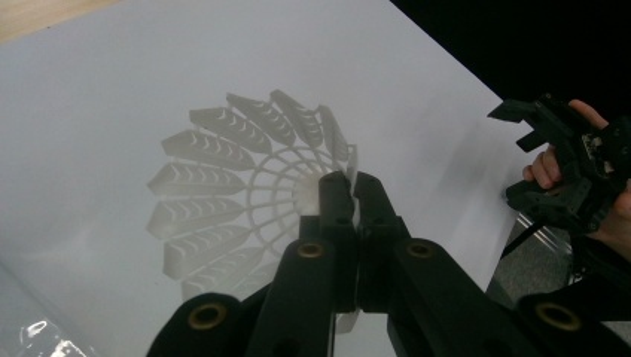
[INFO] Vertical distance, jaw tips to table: 192 millimeters
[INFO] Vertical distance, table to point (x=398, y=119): 0 millimeters
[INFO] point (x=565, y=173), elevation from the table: 99 millimeters
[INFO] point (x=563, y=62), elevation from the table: 38 millimeters
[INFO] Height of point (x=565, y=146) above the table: 108 millimeters
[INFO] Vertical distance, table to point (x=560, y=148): 102 millimeters
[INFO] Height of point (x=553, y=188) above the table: 76 millimeters
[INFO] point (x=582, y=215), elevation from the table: 109 millimeters
